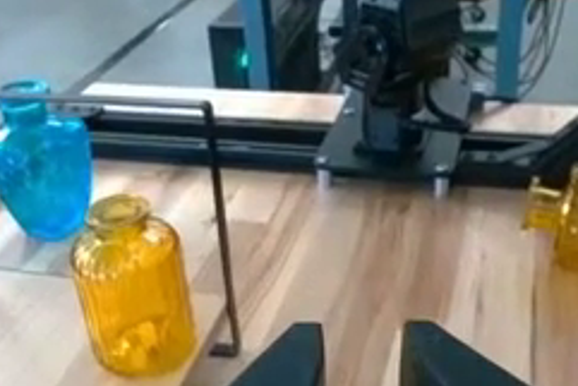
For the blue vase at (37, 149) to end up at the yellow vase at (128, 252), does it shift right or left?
right
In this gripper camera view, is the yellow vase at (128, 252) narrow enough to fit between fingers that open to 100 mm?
yep
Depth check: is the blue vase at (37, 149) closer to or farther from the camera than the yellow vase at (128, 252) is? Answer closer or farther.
farther
